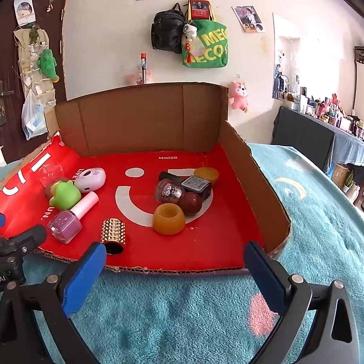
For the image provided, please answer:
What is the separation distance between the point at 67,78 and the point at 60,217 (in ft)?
4.874

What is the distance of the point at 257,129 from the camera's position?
4.572ft

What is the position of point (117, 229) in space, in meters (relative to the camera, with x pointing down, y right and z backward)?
(0.045, -0.062, -0.152)

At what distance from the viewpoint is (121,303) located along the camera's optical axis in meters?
0.112

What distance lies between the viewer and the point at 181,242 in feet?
0.554

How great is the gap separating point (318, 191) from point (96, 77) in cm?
149.4

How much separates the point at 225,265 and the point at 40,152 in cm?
36.0

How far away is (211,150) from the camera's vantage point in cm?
33.8

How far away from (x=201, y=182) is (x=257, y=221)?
0.091 metres

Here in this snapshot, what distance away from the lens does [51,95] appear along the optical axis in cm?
84.8

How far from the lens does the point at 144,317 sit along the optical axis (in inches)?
4.07

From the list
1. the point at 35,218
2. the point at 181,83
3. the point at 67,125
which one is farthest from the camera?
the point at 67,125

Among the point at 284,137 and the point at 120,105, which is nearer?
the point at 120,105

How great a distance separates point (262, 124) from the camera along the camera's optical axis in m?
1.365

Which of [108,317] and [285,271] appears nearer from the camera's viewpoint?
[285,271]

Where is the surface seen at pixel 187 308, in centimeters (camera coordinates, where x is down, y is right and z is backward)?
(10.3, 0.6, -11.2)

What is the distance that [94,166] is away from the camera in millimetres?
307
